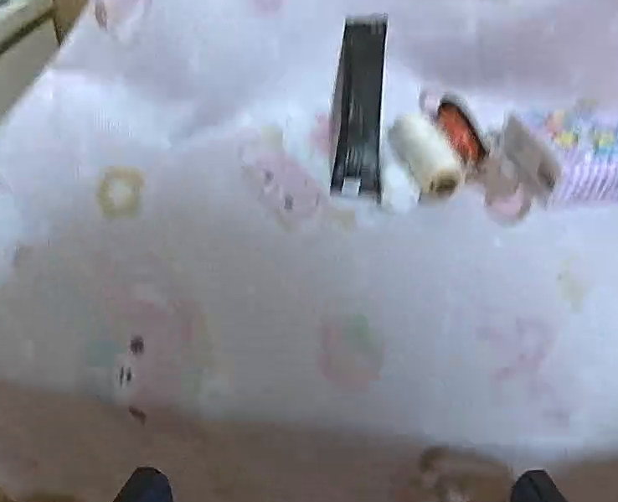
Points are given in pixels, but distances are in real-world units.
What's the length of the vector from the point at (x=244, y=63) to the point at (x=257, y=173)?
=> I'd say 6.0 cm.
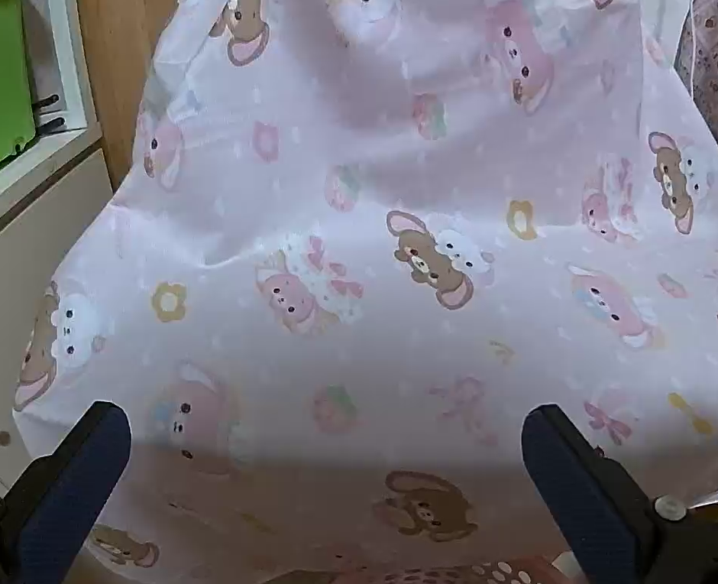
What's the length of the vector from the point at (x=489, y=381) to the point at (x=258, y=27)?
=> I'd say 26.2 cm.
